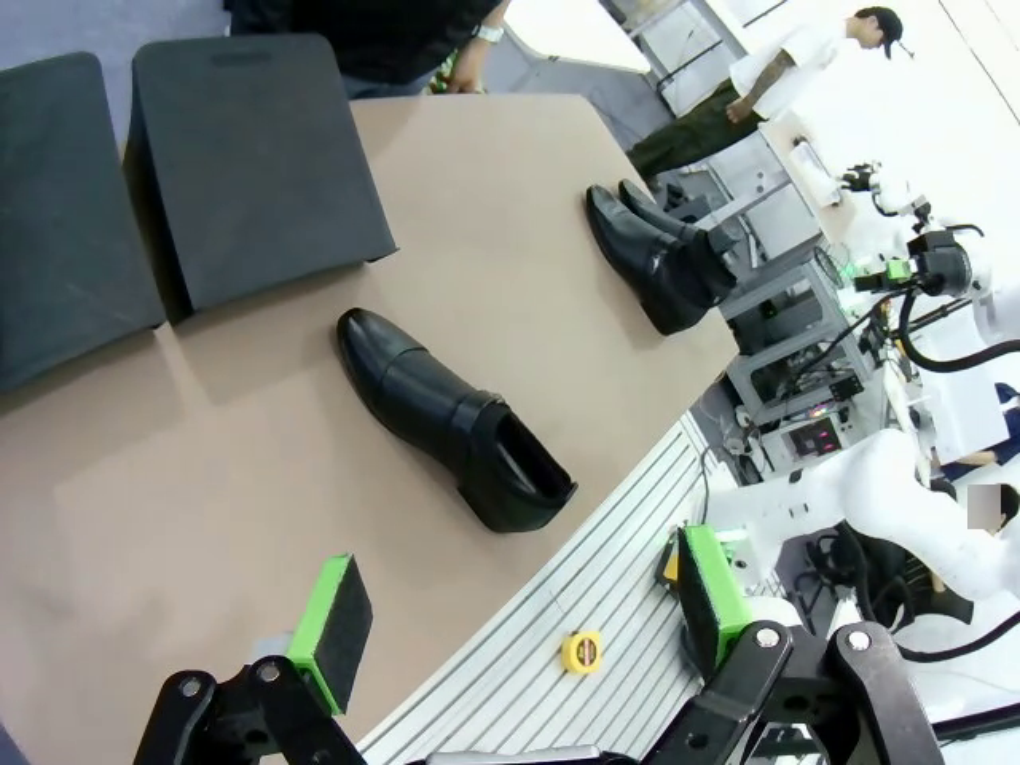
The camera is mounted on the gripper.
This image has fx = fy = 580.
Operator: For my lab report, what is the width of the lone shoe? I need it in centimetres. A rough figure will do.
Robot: Approx. 8 cm
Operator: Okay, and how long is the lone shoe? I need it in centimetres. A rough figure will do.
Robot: Approx. 27 cm
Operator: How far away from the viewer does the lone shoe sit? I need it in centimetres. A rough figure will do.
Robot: Approx. 50 cm
